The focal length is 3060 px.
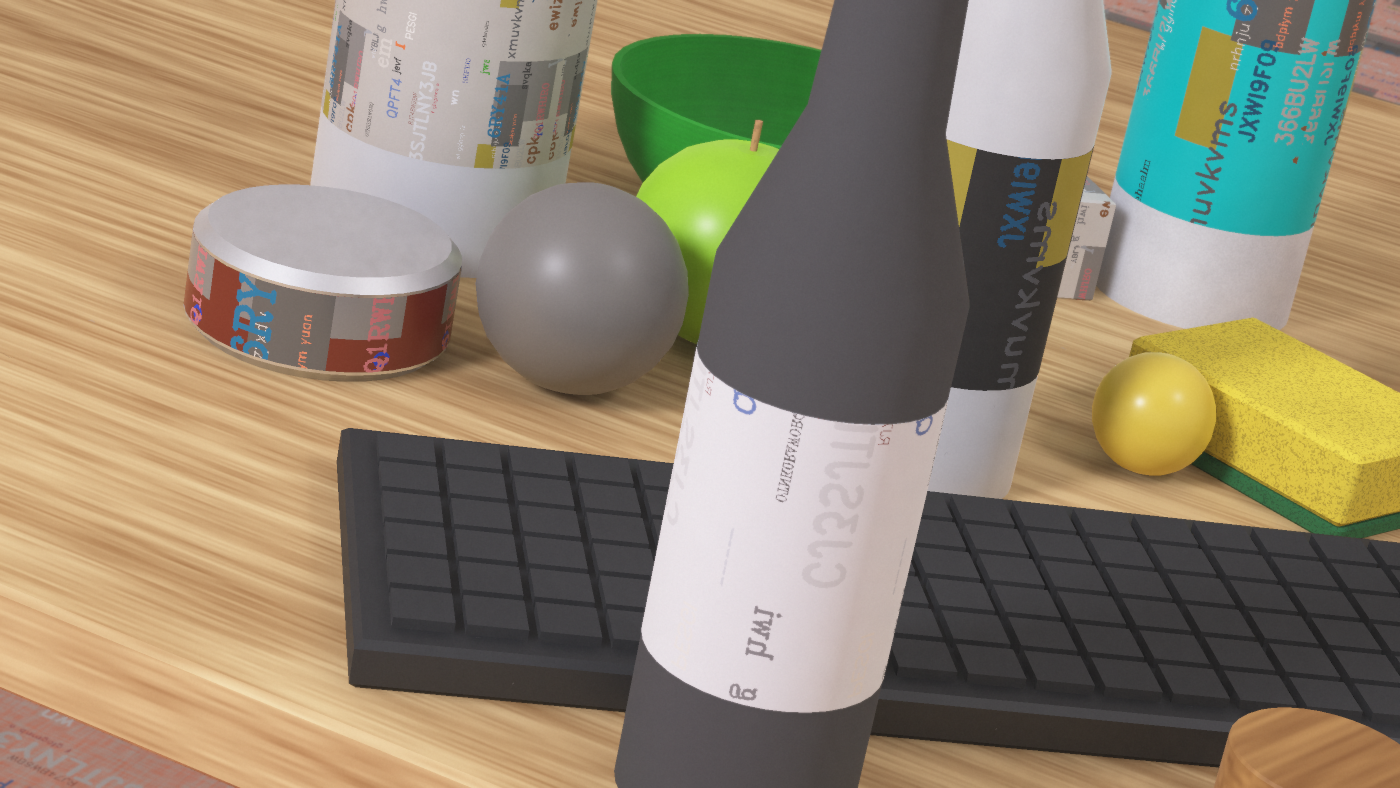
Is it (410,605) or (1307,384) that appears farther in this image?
(1307,384)

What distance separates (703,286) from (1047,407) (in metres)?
0.13

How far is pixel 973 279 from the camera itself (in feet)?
2.98

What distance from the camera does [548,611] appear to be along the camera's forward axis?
0.79 meters

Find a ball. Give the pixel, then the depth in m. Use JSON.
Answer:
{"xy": [582, 288], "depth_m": 0.927}

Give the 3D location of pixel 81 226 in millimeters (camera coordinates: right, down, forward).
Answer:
(-207, -56, 1022)

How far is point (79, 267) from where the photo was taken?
99.0cm

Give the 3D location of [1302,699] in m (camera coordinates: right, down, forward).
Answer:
(0.163, 0.082, 0.825)

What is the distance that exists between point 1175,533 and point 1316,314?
0.926 feet

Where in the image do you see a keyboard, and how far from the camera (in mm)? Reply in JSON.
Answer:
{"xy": [973, 629], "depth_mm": 827}

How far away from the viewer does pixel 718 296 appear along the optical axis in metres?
0.70

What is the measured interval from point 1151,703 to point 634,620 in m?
0.14

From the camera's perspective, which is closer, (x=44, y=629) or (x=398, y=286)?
(x=44, y=629)

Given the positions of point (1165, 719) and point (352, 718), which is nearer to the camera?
point (352, 718)

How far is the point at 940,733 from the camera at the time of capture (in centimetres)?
79.9

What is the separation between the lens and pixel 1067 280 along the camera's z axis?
1128mm

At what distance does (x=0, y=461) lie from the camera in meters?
0.85

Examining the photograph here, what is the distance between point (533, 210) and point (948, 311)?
10.84 inches

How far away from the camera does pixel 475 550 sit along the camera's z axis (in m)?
0.82
